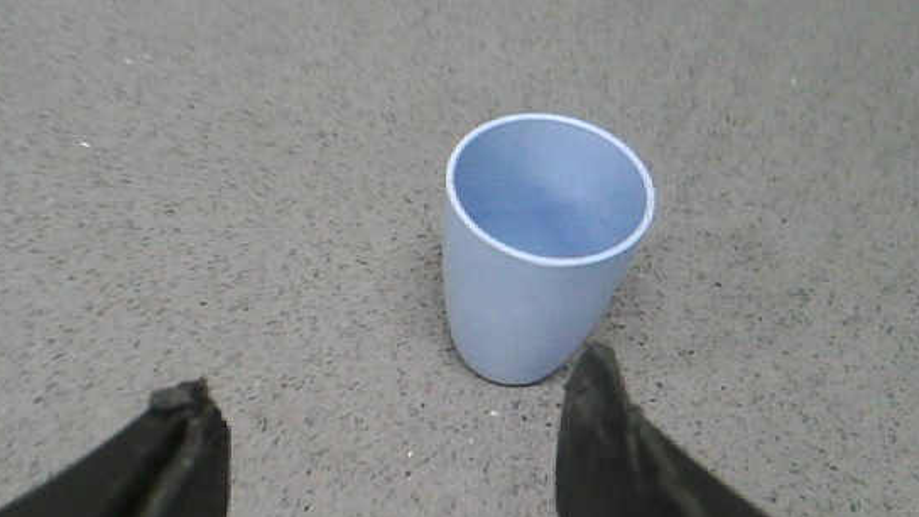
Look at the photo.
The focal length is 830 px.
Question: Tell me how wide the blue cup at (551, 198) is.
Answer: I'd estimate 7.2 cm.

